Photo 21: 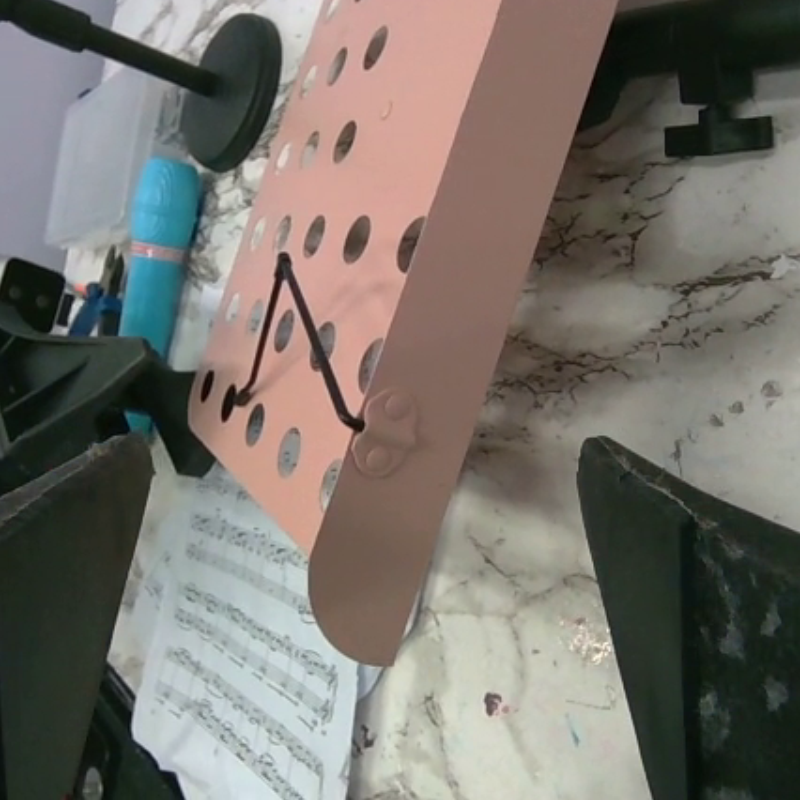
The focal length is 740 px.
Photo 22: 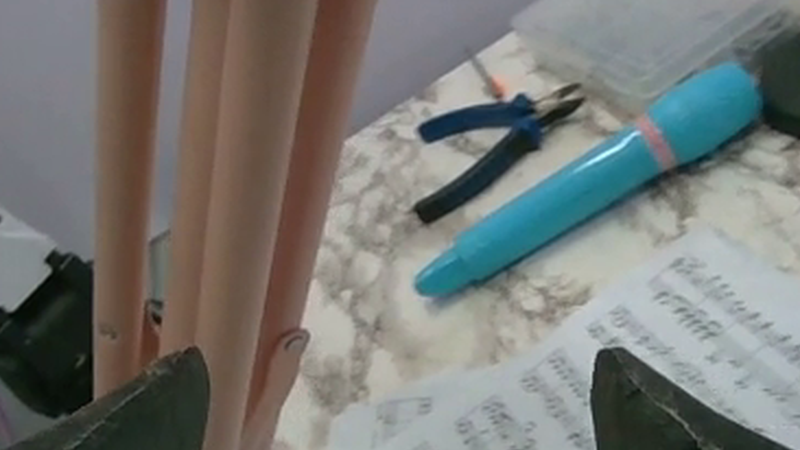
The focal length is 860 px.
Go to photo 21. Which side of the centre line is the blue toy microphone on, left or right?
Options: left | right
left
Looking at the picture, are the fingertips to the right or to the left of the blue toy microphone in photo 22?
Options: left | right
left
